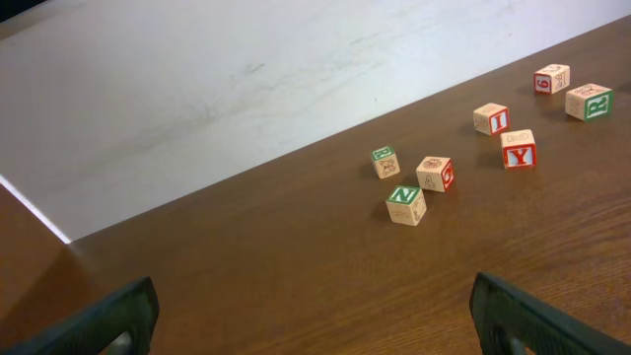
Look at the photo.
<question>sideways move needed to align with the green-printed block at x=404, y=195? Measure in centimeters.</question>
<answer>From here, 9.5 cm right.</answer>
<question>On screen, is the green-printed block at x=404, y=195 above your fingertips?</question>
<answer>Yes.</answer>
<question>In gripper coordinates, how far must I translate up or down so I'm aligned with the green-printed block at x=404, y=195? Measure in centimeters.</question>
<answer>The gripper should go 9.6 cm down.</answer>
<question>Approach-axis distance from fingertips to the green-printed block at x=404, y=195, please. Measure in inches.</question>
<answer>About 9.0 in, forward only.</answer>
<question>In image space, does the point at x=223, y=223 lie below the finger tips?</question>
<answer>No.</answer>
